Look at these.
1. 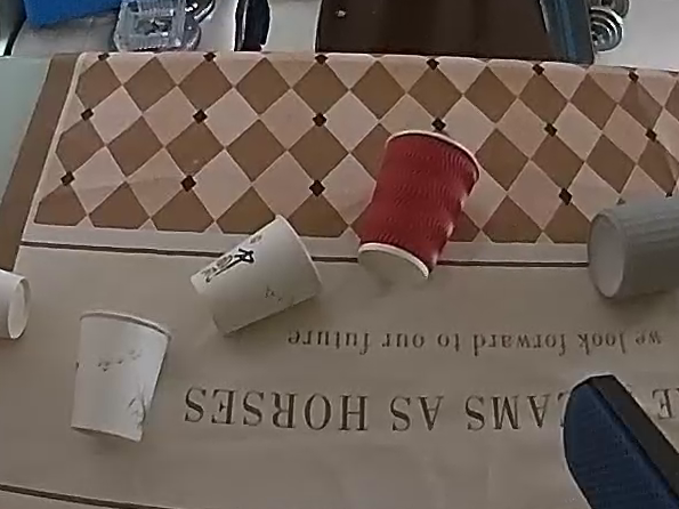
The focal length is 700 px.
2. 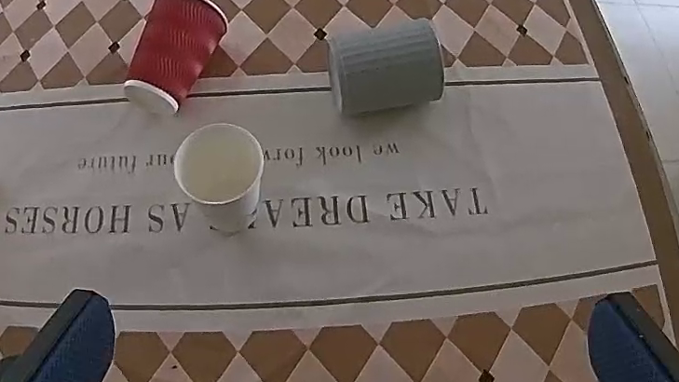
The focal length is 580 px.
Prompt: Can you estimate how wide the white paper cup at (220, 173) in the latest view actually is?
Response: 7.5 centimeters

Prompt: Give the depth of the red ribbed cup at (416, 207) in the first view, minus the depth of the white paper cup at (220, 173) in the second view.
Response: 7.9 centimeters

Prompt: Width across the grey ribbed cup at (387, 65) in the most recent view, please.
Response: 11.0 centimeters

